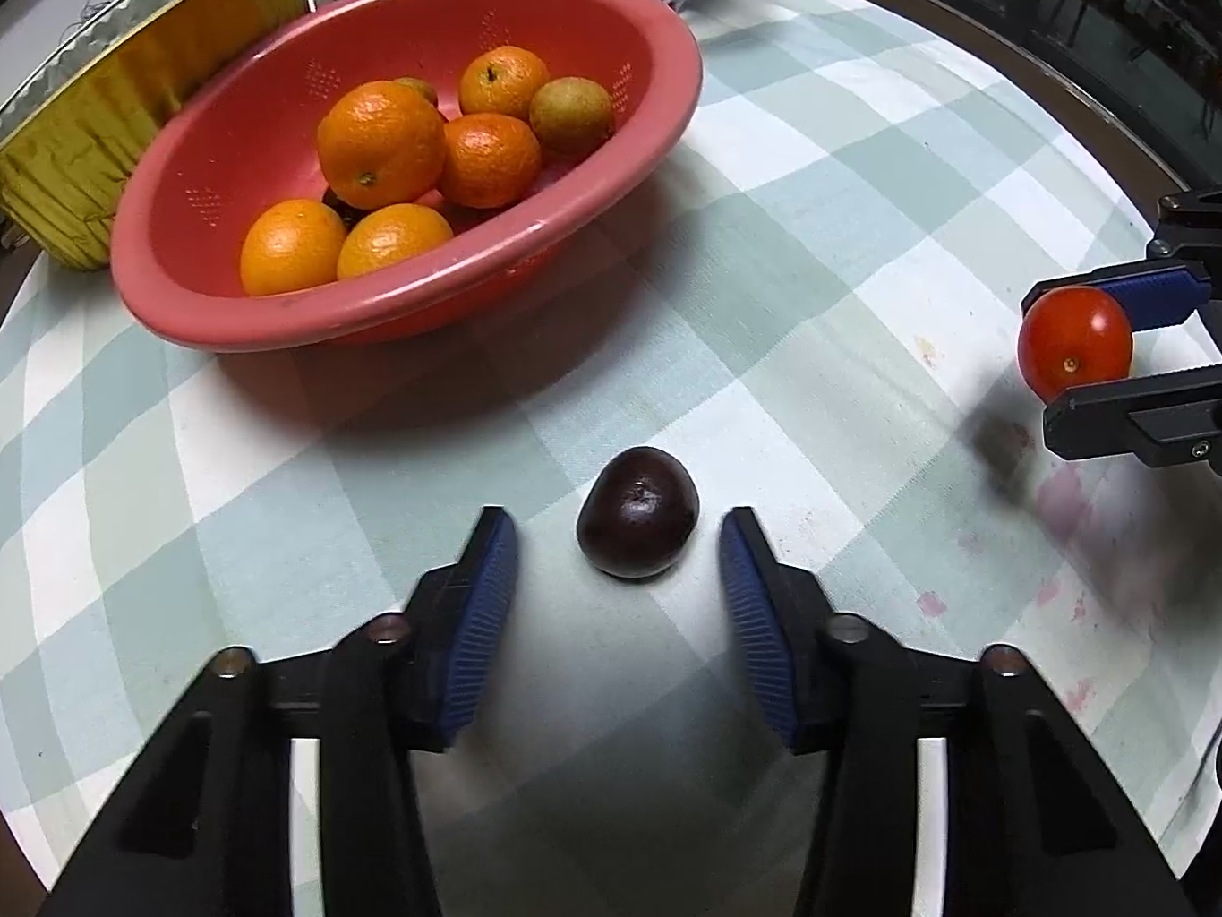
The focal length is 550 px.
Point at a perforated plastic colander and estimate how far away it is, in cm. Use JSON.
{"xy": [652, 76], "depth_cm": 13.5}
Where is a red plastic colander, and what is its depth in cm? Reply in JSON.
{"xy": [559, 18], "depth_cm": 18.1}
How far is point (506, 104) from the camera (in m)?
0.183
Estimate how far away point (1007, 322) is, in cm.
16.1
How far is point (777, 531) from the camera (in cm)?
13.0
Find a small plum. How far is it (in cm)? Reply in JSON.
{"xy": [637, 512], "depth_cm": 11.0}
